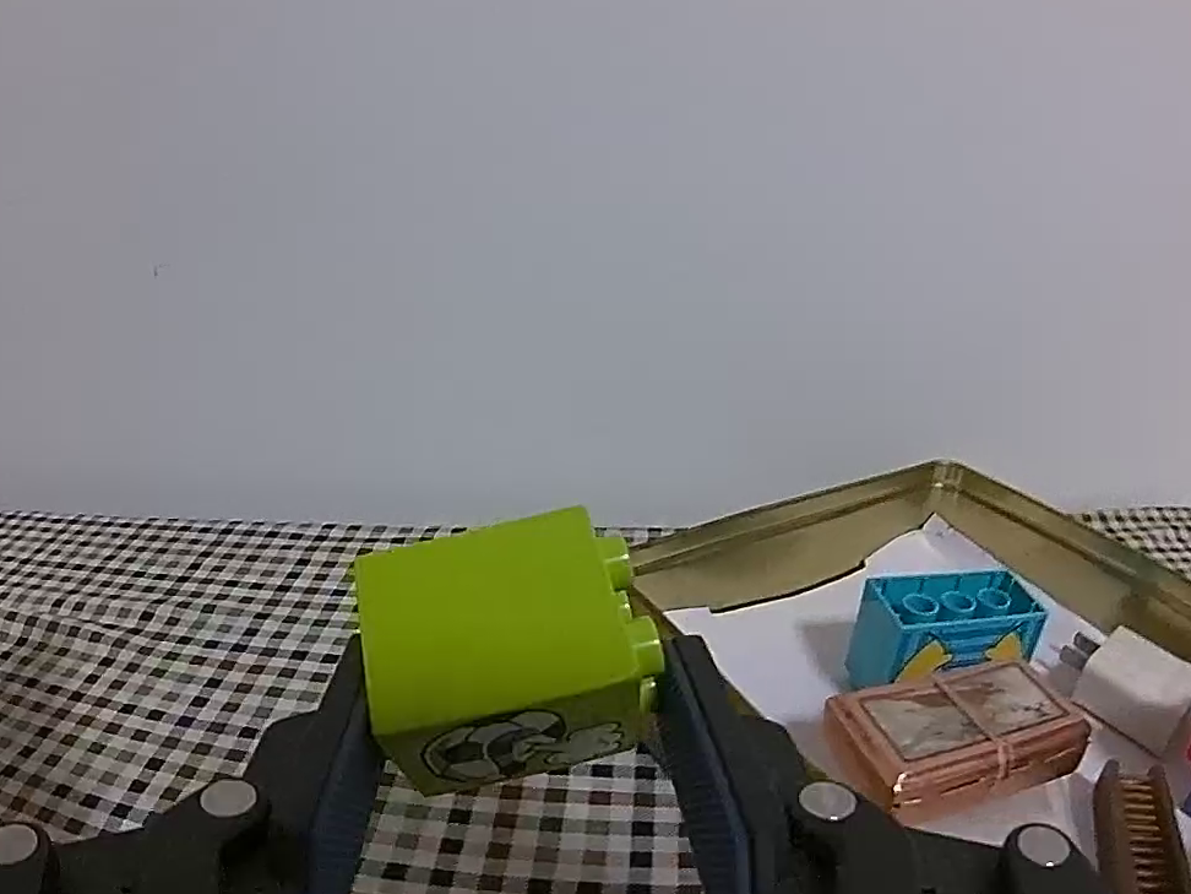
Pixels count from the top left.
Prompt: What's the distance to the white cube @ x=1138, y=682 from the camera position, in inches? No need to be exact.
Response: 8

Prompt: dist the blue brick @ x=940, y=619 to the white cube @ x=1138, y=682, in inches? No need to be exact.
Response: 3

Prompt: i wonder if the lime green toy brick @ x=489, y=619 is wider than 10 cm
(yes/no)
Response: No.

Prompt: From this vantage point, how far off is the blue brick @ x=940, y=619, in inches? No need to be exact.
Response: 9

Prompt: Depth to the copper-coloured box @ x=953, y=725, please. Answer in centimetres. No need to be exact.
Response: 16

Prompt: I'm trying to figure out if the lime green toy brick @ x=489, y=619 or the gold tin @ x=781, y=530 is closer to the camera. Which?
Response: lime green toy brick

